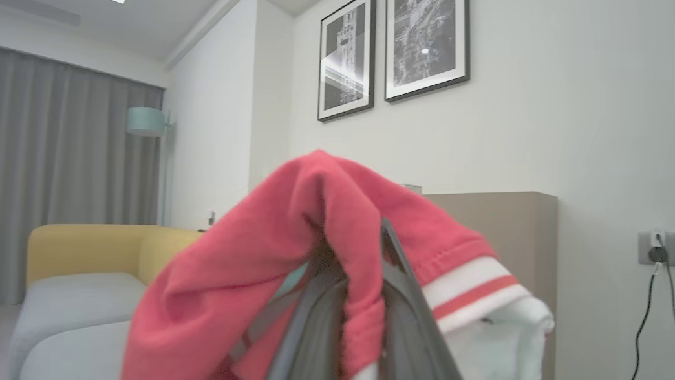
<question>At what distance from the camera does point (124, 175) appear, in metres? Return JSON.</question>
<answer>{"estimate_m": 3.12}</answer>
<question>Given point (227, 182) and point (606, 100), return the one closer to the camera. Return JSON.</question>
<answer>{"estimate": "point (606, 100)"}</answer>
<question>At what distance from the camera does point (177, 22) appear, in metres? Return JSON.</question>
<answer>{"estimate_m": 2.70}</answer>
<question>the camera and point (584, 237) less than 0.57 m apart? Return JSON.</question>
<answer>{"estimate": false}</answer>
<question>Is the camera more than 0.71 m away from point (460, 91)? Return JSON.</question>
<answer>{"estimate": true}</answer>
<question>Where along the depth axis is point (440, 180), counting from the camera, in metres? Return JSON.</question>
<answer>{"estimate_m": 1.27}</answer>
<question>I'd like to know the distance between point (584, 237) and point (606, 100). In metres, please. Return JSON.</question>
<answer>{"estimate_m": 0.42}</answer>
